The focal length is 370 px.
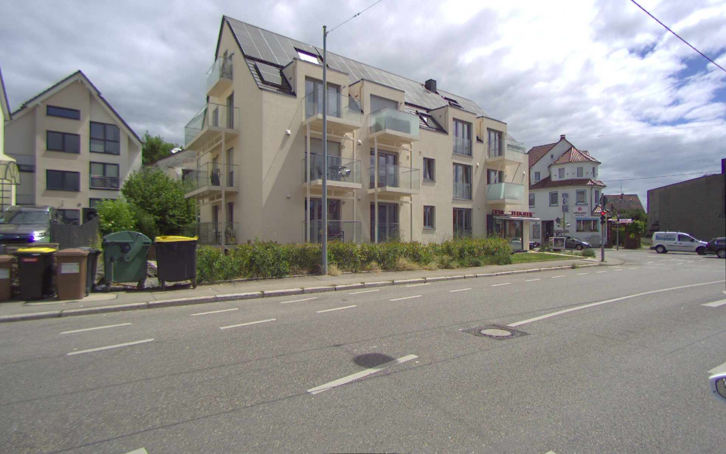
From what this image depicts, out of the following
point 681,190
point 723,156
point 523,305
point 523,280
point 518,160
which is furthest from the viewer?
point 681,190

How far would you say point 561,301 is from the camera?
325 inches

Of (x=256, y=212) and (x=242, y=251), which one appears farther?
(x=256, y=212)

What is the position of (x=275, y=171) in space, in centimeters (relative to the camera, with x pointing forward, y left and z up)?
(1644, 401, 248)

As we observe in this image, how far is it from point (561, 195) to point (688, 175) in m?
16.2

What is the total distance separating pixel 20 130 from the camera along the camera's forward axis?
26420 mm

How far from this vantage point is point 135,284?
9555 millimetres

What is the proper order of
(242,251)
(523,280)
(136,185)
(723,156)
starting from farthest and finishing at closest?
(723,156) > (136,185) > (523,280) > (242,251)

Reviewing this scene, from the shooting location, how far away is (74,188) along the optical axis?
1097 inches

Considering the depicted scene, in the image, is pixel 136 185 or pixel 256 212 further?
pixel 136 185

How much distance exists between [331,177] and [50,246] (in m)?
12.5

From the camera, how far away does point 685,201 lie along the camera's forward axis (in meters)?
45.8

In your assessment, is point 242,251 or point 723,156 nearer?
point 242,251

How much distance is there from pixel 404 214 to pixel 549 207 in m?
34.3

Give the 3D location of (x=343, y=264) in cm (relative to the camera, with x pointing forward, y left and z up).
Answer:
(1344, 79, -120)

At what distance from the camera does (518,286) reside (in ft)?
35.9

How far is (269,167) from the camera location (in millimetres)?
16302

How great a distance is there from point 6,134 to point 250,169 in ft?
72.5

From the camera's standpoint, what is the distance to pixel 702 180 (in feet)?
140

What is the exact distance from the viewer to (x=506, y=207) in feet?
89.4

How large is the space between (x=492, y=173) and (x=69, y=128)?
30.9m

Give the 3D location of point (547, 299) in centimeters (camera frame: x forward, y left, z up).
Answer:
(837, -408, -151)

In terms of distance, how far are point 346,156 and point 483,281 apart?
8353mm
